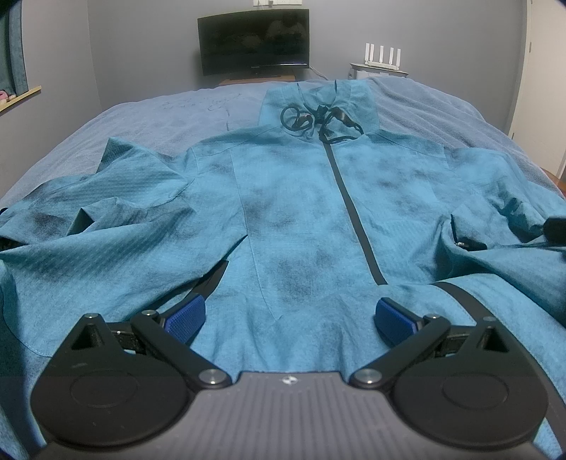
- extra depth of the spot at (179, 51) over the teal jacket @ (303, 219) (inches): 48
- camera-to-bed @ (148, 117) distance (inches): 30
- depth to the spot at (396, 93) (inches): 32
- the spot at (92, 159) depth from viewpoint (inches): 22
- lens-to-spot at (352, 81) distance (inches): 23
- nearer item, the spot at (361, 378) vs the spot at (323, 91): spot at (361, 378)
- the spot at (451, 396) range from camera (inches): 2
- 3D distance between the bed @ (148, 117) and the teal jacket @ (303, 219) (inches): 30
